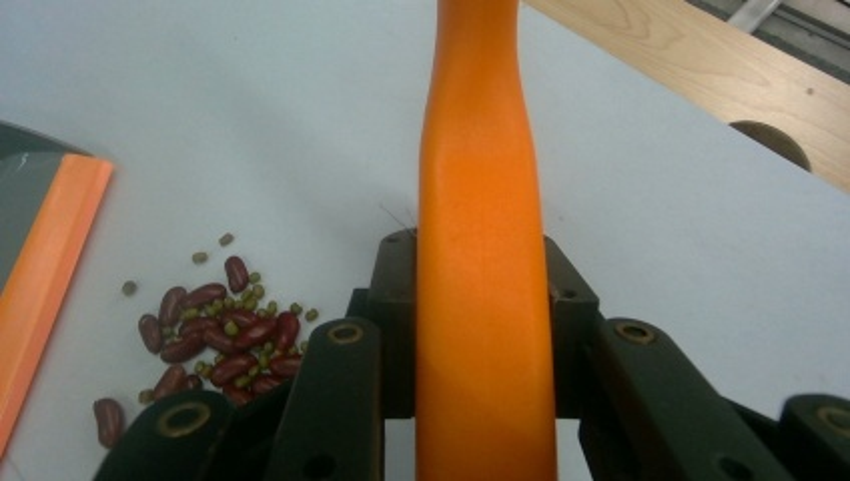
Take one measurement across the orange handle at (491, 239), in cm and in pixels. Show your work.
True size ~ 2.3 cm
Endpoints: (418, 242), (542, 238)
Apparent size = sqrt((542 - 418)**2 + (242 - 238)**2) = 124 px
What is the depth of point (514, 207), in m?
0.082
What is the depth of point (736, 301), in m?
0.174
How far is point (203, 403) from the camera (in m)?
0.060
